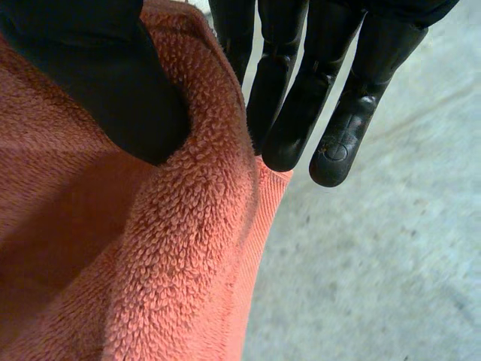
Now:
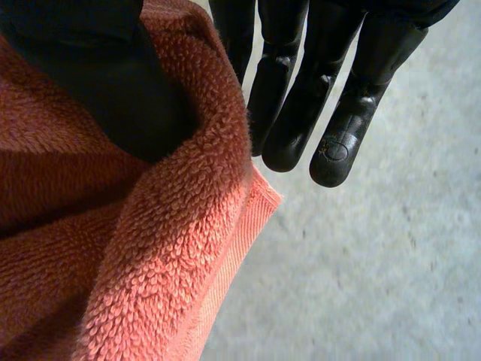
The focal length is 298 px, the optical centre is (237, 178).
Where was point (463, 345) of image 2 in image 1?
out of view
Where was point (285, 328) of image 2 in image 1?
out of view
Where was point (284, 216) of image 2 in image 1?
[467, 297]
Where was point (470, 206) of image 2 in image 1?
out of view
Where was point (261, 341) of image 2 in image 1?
out of view
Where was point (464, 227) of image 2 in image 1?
out of view
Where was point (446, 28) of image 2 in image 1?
out of view
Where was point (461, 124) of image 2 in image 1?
out of view
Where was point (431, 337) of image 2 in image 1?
out of view
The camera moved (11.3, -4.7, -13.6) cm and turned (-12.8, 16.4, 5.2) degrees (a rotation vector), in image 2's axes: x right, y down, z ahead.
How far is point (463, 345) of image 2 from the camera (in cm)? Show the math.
Match in image 1: out of view, so can't triangulate
Depth ≈ 69.4 cm
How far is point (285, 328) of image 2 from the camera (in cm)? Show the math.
Match in image 1: out of view, so can't triangulate
Depth ≈ 68.3 cm
